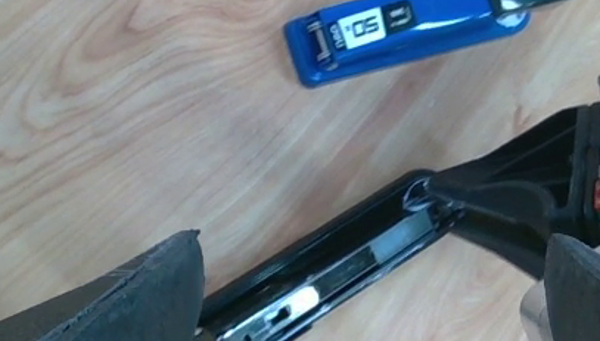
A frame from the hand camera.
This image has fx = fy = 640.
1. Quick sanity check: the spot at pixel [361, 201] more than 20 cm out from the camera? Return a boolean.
True
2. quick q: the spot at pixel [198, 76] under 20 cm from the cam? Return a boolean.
False
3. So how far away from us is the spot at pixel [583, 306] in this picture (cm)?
11.6 cm.
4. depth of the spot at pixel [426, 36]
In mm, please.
284 mm.
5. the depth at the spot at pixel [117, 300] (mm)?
104 mm.
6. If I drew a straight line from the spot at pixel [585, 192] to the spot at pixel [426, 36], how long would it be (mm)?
117 mm.
